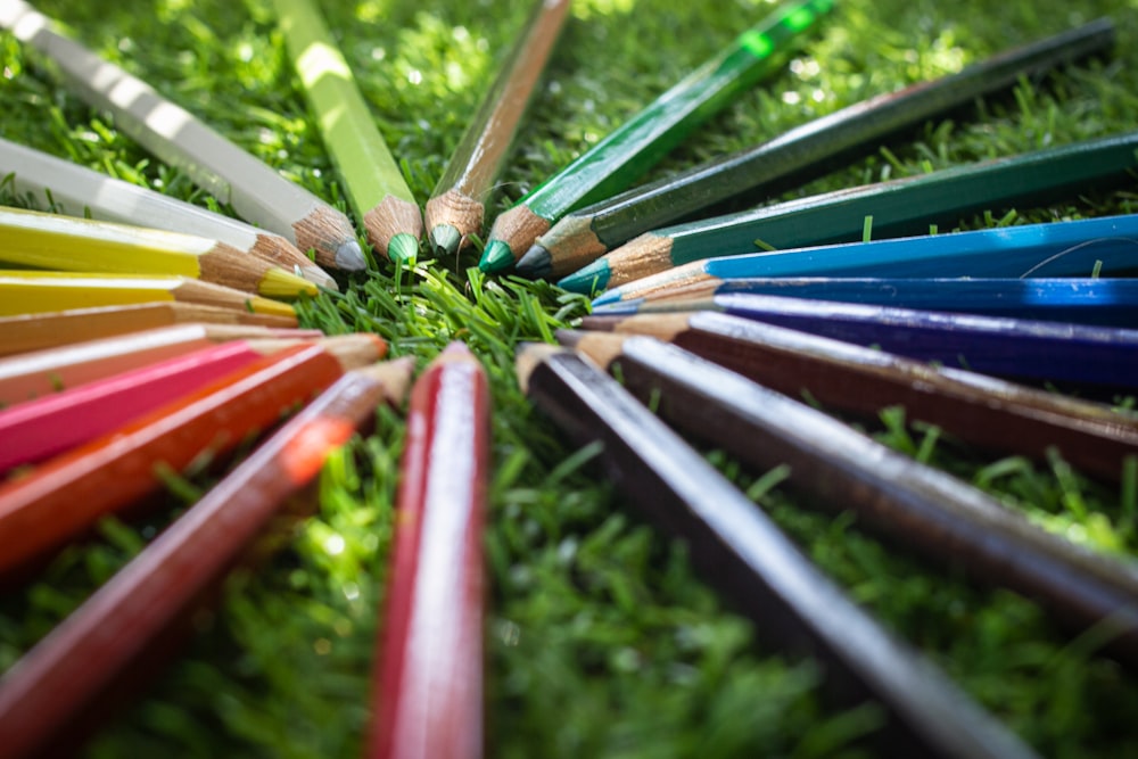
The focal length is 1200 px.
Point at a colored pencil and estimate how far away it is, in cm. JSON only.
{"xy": [791, 155], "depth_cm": 24.2}
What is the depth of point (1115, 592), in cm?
15.6
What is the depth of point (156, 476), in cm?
17.1
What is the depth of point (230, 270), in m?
0.21
